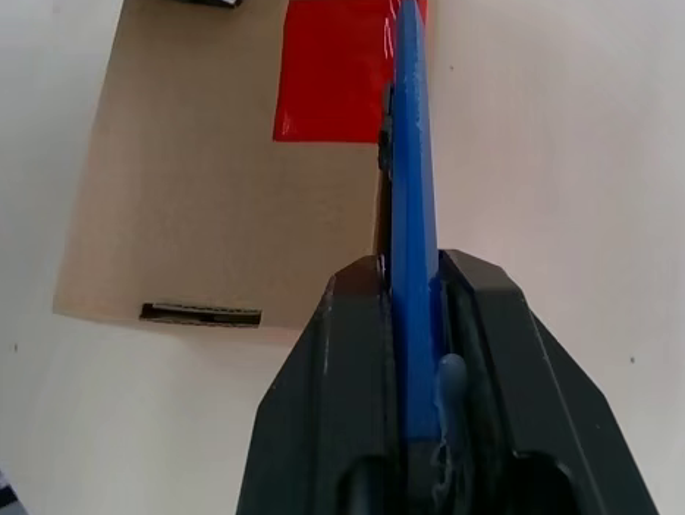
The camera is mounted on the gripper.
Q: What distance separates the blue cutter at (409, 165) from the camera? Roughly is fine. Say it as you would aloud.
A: Nine centimetres.
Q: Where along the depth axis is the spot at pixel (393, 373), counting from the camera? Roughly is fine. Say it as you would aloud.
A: Six centimetres.
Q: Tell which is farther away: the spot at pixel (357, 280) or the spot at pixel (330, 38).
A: The spot at pixel (330, 38).
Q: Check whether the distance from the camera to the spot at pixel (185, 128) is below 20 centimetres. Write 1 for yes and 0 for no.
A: 1
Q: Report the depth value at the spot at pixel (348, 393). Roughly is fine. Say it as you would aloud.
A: Six centimetres.
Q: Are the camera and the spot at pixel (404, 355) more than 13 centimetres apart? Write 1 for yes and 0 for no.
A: 0
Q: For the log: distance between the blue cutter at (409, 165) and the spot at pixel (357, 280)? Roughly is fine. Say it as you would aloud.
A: Two centimetres.
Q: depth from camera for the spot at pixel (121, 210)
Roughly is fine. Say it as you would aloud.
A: Fifteen centimetres.
